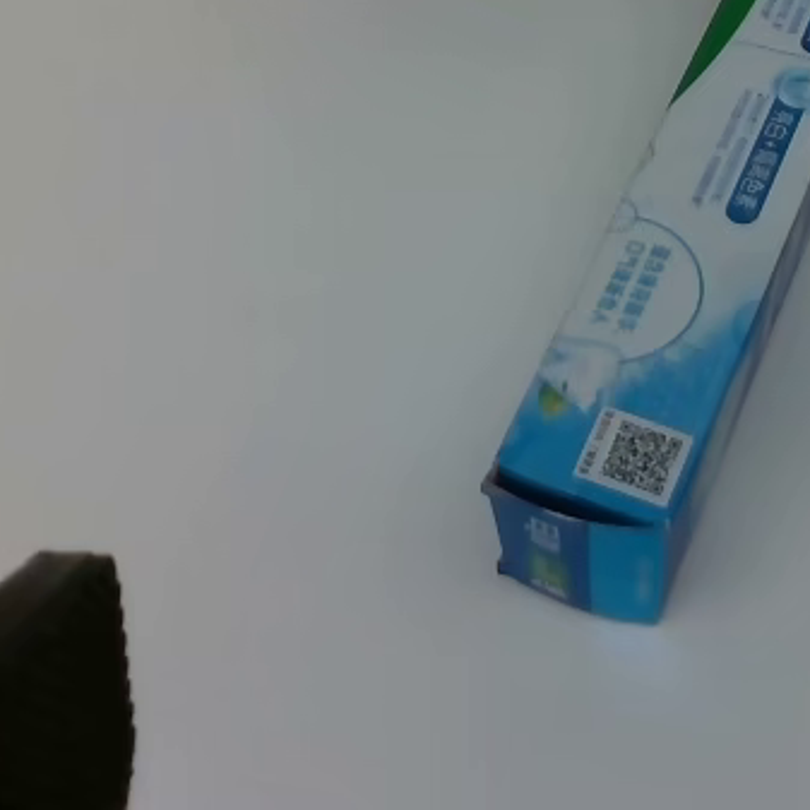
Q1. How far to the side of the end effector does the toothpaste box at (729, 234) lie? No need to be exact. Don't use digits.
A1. Right four centimetres

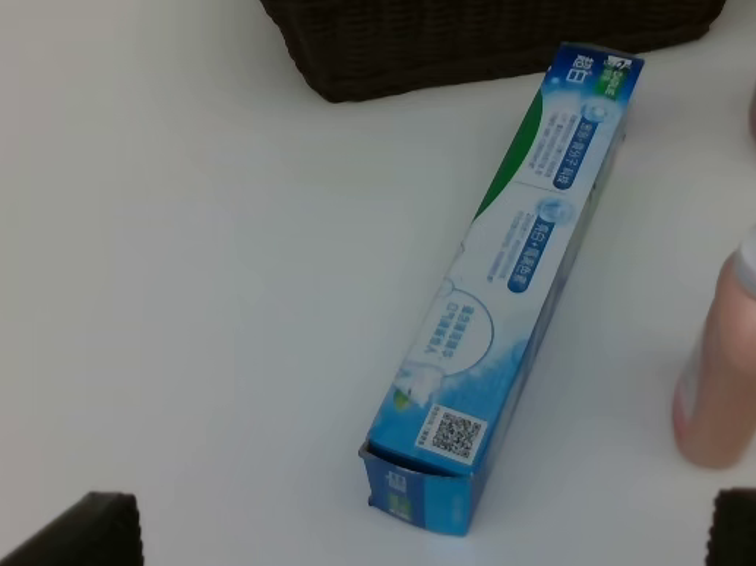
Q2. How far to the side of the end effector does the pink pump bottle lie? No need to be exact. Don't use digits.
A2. Right eleven centimetres

